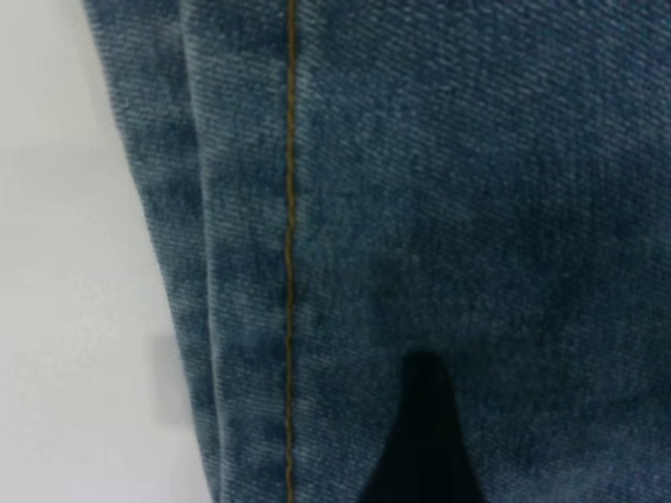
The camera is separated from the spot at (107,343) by 128 mm.
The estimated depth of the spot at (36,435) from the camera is 134 mm.
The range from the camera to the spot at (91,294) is 125 mm.
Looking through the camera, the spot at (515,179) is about 111 mm away.
